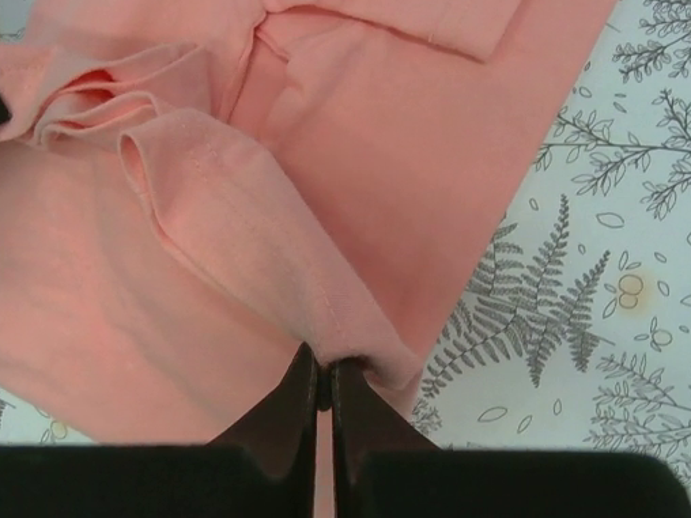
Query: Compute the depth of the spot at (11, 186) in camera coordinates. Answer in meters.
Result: ~0.210 meters
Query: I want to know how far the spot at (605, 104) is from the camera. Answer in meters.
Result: ~0.210 meters
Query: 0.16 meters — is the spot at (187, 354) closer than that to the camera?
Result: no
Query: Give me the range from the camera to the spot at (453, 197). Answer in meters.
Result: ~0.221 meters
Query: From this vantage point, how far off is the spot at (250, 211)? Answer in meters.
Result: ~0.147 meters
